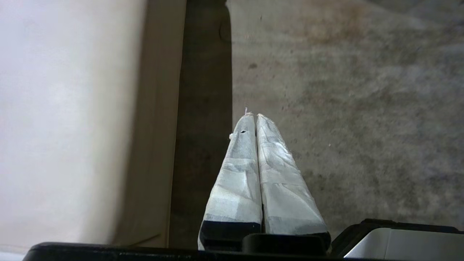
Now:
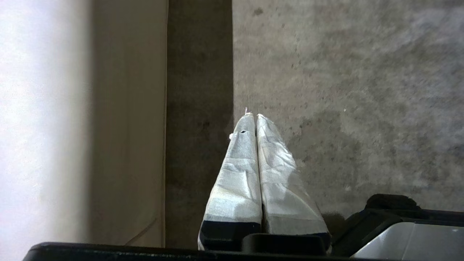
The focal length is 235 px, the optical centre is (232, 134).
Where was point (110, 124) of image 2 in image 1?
[142, 131]
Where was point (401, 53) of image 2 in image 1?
[372, 99]
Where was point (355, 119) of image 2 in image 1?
[339, 153]
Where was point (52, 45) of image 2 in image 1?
[114, 72]
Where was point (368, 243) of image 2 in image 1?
[353, 248]
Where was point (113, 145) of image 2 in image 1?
[143, 147]
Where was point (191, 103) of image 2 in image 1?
[195, 138]
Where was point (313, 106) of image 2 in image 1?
[302, 141]
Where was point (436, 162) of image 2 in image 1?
[415, 192]
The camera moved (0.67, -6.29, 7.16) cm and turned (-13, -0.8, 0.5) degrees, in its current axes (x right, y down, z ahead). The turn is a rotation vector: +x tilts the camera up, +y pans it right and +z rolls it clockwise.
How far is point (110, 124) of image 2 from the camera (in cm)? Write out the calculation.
In image 1: (142, 131)
Lens distortion: small
With the camera's turn undone = (142, 131) rotated by (13, 0.8, -0.5) degrees = (143, 78)
Shift in y = 78 - 124 = -46 px
Pixels from centre = 78 - 134 = -56 px
Depth = (focal length · move down - pixels from centre · move ahead) / shift = (235 · (-6.29) - (-56) · 7.16) / (-46) = (-1478.15 - (-400.96)) / (-46) = -1077.19 / (-46) = 23.4 cm
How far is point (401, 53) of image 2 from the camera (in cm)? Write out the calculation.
In image 1: (372, 99)
Lens distortion: small
With the camera's turn undone = (372, 99) rotated by (13, 0.8, -0.5) degrees = (385, 40)
Shift in x = 385 - 401 = -16 px
Pixels from centre = 385 - 232 = 153 px
Depth = (focal length · move right - pixels from centre · move ahead) / shift = (235 · 0.67 - 153 · 7.16) / (-16) = (157.45 - 1095.48) / (-16) = -938.03 / (-16) = 58.6 cm
